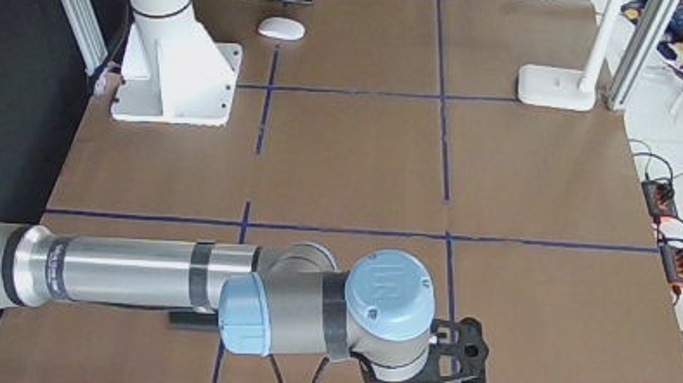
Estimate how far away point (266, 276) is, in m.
0.593
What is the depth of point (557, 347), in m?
1.108
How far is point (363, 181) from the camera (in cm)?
132.0
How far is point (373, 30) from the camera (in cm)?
161.8
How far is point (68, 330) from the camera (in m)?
1.123
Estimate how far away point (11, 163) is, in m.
1.320
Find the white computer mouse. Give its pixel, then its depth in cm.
(279, 28), 157.8 cm
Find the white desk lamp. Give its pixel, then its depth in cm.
(543, 85), 145.6 cm
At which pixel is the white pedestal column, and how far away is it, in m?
(174, 70), 1.378 m
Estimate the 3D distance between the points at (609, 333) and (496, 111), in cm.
57.2
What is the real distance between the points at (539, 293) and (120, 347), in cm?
75.3
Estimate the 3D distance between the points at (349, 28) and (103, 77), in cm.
61.4
